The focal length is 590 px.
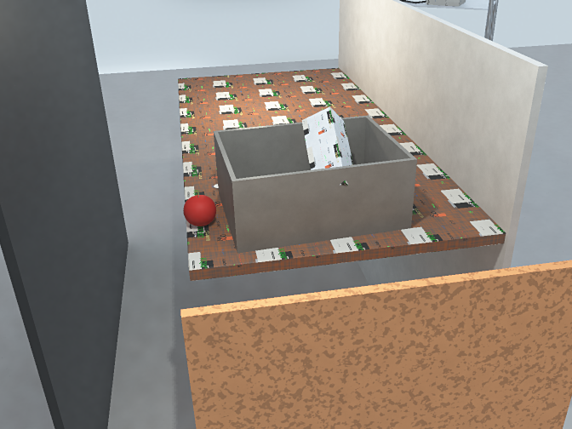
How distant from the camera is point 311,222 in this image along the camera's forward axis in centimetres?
127.3

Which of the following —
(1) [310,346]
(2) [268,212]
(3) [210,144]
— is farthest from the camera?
(3) [210,144]

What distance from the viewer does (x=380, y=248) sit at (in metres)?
1.275

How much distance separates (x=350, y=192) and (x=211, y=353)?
1.603 ft

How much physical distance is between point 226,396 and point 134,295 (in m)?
1.555

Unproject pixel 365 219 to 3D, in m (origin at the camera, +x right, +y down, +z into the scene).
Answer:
(0.176, 0.010, 1.301)

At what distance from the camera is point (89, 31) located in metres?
2.325

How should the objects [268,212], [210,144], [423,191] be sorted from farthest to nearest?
1. [210,144]
2. [423,191]
3. [268,212]

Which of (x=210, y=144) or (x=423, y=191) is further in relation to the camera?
(x=210, y=144)

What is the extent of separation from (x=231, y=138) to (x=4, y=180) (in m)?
0.534

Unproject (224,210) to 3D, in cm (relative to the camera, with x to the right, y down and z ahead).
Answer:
(-14.9, -0.9, 143.4)

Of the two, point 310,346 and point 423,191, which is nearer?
point 310,346

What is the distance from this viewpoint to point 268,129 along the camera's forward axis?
1.463 m

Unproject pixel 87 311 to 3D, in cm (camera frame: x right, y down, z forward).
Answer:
(-57.7, 28.3, 172.1)

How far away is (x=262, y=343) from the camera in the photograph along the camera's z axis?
0.952 m

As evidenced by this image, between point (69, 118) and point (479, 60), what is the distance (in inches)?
45.77

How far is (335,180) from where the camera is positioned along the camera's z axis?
1.239 meters

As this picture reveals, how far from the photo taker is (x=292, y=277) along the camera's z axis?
2.539 metres

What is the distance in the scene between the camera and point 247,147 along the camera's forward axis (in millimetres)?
1472

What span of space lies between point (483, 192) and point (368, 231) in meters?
0.311

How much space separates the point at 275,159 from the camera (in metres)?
1.505

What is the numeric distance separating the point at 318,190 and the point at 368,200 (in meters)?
0.120

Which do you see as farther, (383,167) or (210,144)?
(210,144)
